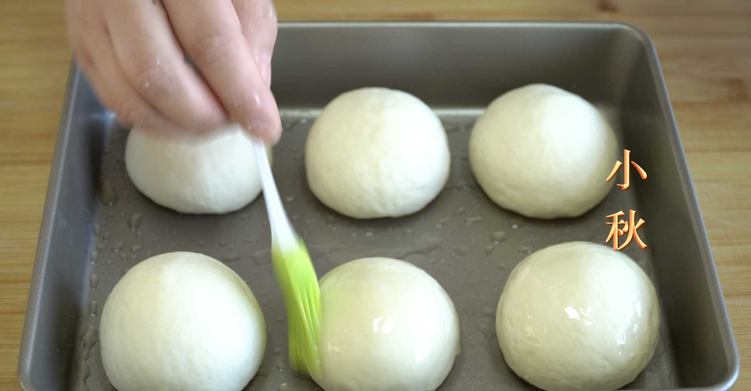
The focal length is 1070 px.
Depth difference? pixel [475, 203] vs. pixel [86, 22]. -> approx. 138 mm
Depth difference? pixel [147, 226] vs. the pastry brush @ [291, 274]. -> approx. 83 mm
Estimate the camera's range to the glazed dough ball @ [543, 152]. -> approx. 545 mm
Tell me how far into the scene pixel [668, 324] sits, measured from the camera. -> approx. 514 mm
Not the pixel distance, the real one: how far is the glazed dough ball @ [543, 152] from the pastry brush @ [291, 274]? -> approx. 153 mm
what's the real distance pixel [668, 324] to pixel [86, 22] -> approx. 302 mm
